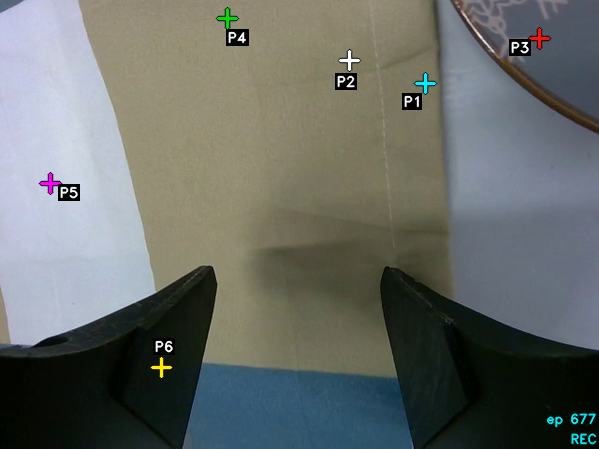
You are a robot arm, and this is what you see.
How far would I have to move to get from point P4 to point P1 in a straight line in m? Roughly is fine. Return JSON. {"result_m": 0.09}
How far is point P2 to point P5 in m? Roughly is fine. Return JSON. {"result_m": 0.18}
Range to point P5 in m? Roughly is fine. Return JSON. {"result_m": 0.21}
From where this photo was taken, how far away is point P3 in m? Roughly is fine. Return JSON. {"result_m": 0.11}
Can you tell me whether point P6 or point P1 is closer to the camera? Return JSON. {"result": "point P6"}
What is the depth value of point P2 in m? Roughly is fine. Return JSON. {"result_m": 0.14}
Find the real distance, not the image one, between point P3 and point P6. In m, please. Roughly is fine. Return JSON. {"result_m": 0.14}
